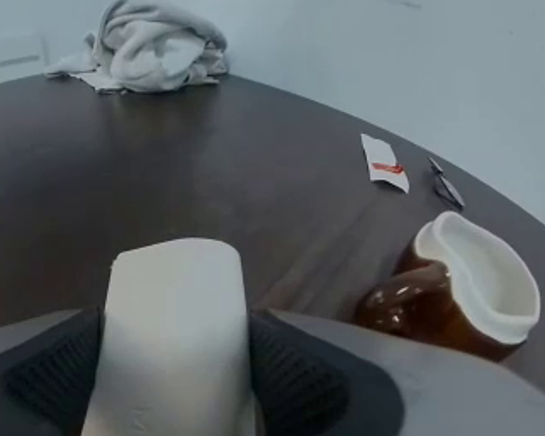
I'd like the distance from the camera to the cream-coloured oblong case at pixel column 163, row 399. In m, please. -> 0.076
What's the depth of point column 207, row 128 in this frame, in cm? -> 37.7
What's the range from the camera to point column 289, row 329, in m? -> 0.086
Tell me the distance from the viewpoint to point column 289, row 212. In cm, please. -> 26.8
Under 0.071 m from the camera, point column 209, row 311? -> No
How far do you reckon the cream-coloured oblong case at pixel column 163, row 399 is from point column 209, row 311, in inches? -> 1.4
